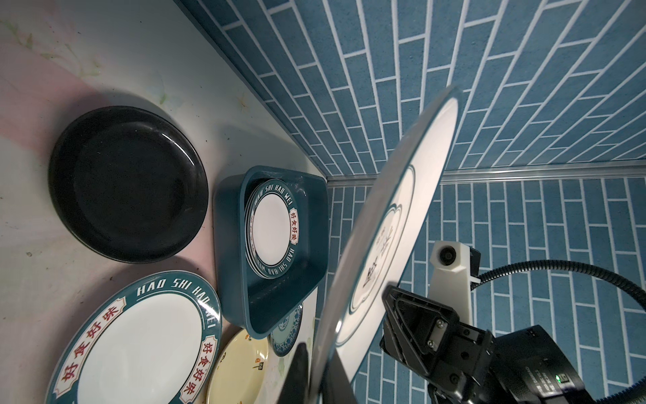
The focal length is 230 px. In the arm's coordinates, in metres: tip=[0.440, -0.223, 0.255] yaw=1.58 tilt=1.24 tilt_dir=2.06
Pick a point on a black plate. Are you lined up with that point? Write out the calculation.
Black plate: pixel (129, 187)
Going straight down, the gripper lands at: (33, 291)
Error right in the image: about 0.063 m
Error up in the image: about 0.082 m
Image right, in the arm's axes = (cos(yaw), sin(yaw)) = (cos(1.58), sin(1.58)) = (-0.009, 1.000)
Image up, in the arm's axes = (-sin(yaw), cos(yaw)) = (-1.000, -0.009)
Move = error right * image right + error up * image up = 0.063 * (-0.009, 1.000) + 0.082 * (-1.000, -0.009) = (-0.083, 0.062) m
New position = tip + move = (0.440, -0.223) + (-0.083, 0.062) = (0.357, -0.161) m
Length of the move = sqrt((-0.083)^2 + 0.062^2) = 0.104 m
Lined up (within 0.02 m)? 0.104 >= 0.02, so no
